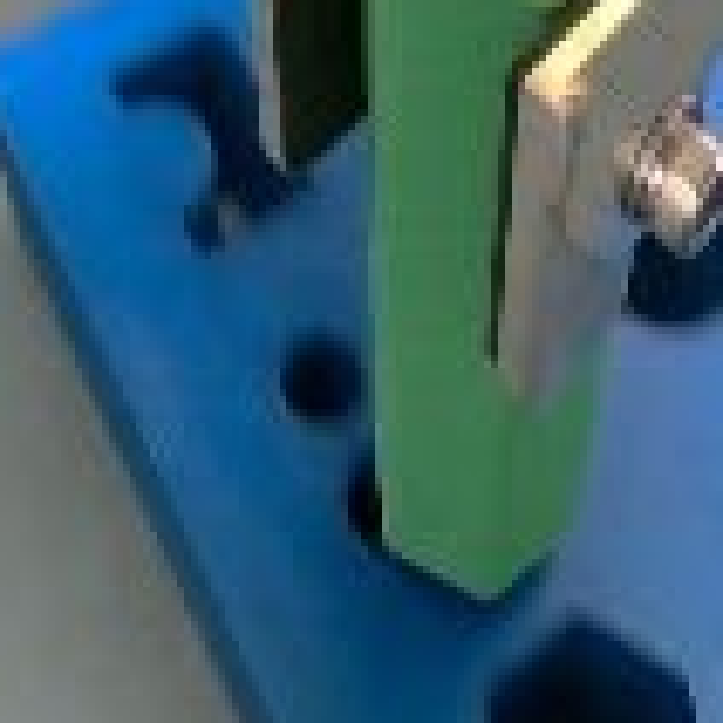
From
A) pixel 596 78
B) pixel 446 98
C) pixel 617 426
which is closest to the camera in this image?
pixel 596 78

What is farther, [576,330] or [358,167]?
[358,167]

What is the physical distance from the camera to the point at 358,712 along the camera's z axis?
195 mm

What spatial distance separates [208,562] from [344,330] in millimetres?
50

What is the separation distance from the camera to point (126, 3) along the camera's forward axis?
0.900 ft

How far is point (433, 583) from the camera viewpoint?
206 mm

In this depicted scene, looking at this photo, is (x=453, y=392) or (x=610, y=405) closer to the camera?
(x=453, y=392)

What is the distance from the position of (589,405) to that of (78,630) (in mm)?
134

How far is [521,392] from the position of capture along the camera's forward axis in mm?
142

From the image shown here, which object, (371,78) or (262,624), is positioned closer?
(371,78)

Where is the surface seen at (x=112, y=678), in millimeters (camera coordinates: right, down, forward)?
(-58, 56, 249)

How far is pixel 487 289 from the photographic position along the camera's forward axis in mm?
153

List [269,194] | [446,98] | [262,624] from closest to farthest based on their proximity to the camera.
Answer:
[446,98] < [262,624] < [269,194]

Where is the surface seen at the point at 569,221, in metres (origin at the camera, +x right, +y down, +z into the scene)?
(0.024, -0.012, 0.123)

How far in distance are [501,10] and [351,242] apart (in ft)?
0.386

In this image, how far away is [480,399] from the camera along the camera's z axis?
0.551 ft

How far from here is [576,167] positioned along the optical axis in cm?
11.8

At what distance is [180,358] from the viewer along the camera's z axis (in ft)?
0.748

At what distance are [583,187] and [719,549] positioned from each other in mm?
112

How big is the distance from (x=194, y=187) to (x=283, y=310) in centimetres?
3.4

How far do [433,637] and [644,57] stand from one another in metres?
0.111

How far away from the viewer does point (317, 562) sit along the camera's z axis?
20.8 centimetres

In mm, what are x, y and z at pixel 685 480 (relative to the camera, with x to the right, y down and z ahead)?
(67, 19, 217)
